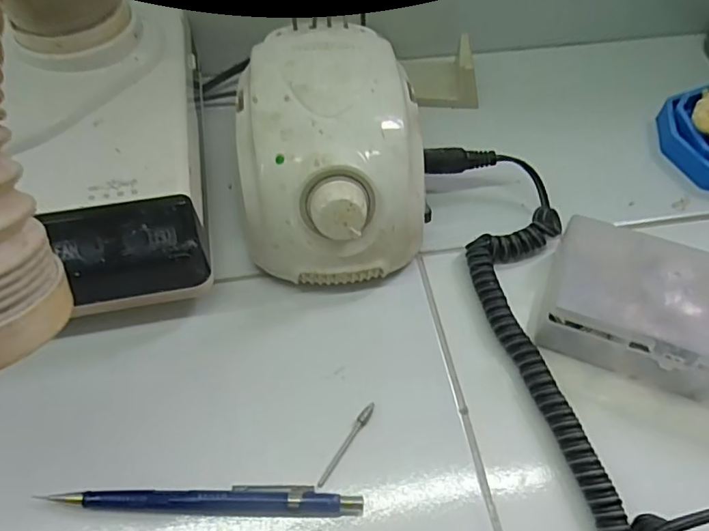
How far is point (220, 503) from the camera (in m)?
0.231
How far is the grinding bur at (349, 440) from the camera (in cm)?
25.4
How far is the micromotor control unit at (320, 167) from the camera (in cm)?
30.6
